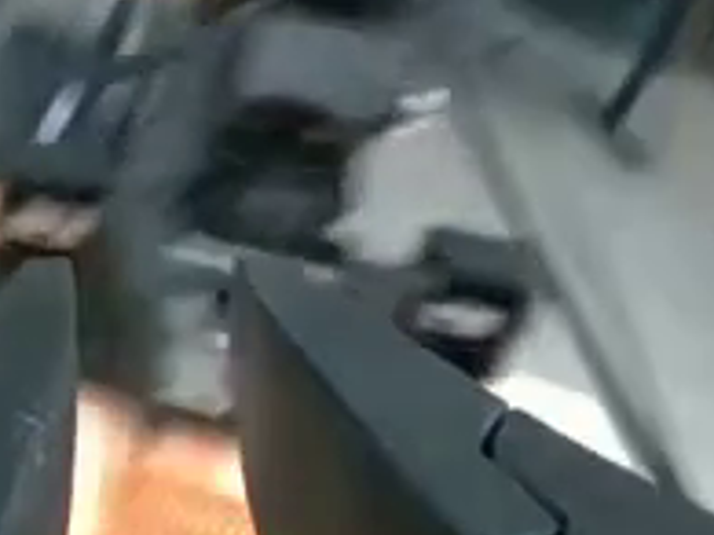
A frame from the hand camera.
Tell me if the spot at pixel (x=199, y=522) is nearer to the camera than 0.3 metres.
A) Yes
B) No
B) No
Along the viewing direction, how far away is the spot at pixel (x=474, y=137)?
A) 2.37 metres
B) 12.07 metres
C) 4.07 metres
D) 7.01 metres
C) 4.07 metres
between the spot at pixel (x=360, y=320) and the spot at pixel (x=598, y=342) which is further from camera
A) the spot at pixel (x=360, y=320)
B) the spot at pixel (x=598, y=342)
B) the spot at pixel (x=598, y=342)
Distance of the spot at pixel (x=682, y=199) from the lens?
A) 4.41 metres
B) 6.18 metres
A) 4.41 metres
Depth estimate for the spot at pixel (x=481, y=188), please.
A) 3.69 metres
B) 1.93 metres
A) 3.69 metres
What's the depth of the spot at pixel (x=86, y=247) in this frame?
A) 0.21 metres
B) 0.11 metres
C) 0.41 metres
C) 0.41 metres
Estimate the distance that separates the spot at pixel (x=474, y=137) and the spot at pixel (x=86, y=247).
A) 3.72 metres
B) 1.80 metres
A) 3.72 metres
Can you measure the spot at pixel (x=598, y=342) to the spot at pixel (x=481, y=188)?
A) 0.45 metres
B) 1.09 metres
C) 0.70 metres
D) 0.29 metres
C) 0.70 metres
